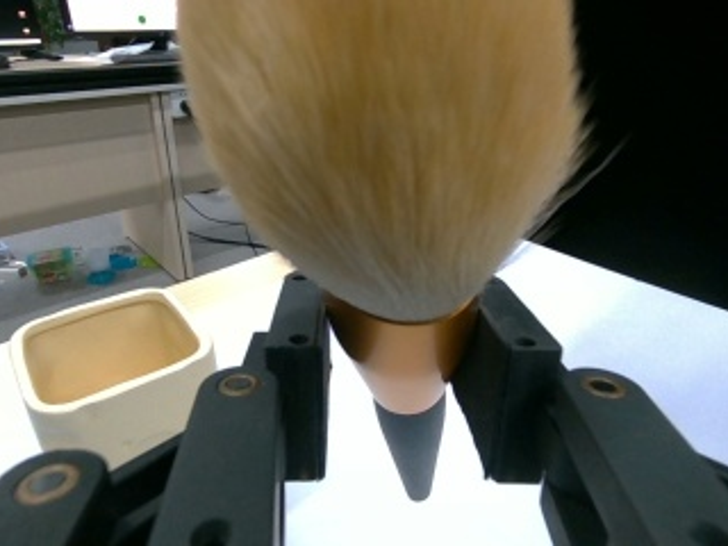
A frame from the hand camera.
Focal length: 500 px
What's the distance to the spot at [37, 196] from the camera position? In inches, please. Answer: 57.1 inches from the camera.
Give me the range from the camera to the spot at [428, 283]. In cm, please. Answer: That's 7.1 centimetres.
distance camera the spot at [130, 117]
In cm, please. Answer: Roughly 151.7 centimetres from the viewpoint.
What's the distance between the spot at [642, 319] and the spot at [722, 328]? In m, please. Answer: Roughly 0.067 metres.
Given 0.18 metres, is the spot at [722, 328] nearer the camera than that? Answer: No
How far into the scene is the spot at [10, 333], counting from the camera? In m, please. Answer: The depth is 1.571 metres.
